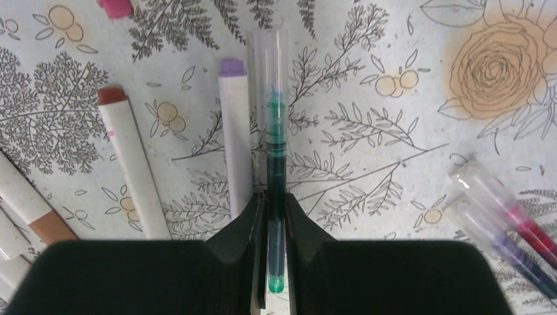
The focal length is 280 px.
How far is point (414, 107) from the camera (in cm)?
13.2
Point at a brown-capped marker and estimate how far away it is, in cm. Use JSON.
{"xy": [128, 164], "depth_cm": 13.9}
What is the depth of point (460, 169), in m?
0.141
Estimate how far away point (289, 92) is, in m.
0.133
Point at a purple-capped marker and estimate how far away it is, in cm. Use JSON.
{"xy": [234, 132], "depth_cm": 13.3}
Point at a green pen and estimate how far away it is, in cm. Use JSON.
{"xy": [274, 132], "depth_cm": 13.4}
